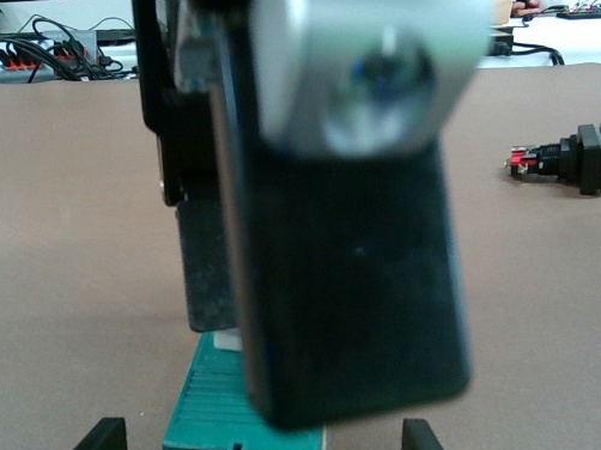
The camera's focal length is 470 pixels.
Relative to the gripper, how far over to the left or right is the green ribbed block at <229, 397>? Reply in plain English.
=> I'd say 0.8 cm left.
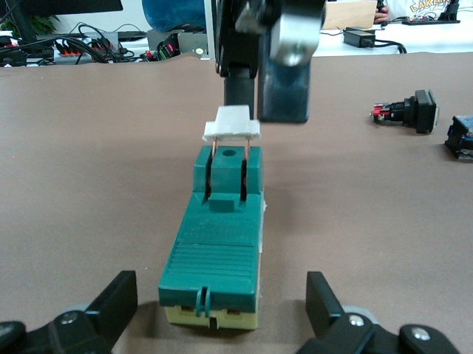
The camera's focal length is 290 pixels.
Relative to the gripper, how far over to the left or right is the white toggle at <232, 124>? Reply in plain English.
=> I'd say 0.6 cm right.
